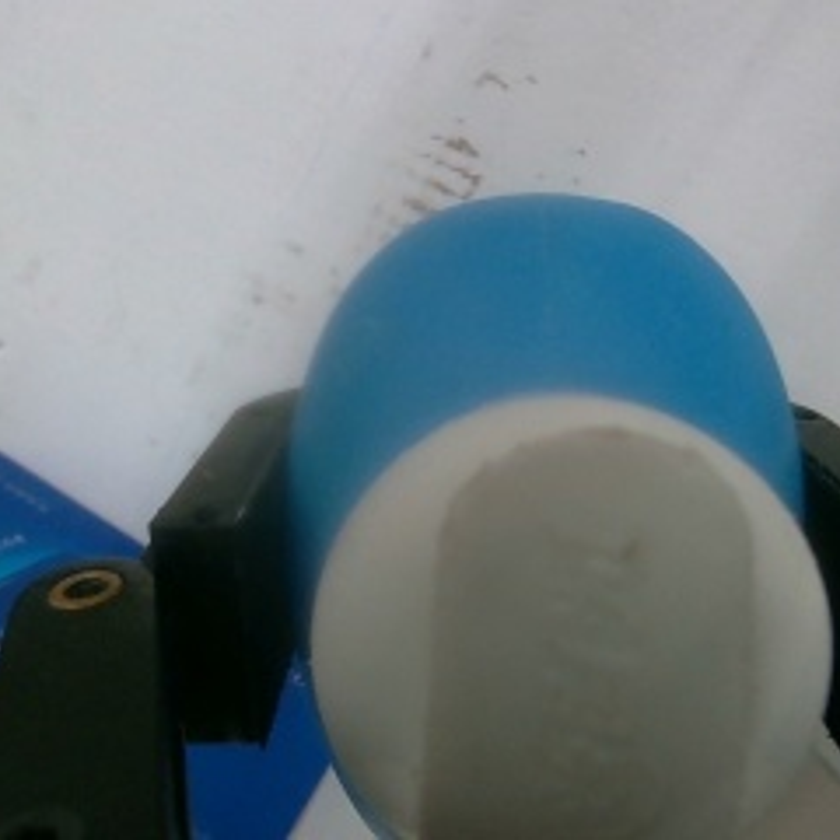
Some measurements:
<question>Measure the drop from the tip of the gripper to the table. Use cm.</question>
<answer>25.7 cm.</answer>
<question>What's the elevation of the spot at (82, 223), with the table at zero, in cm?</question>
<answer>0.0 cm.</answer>
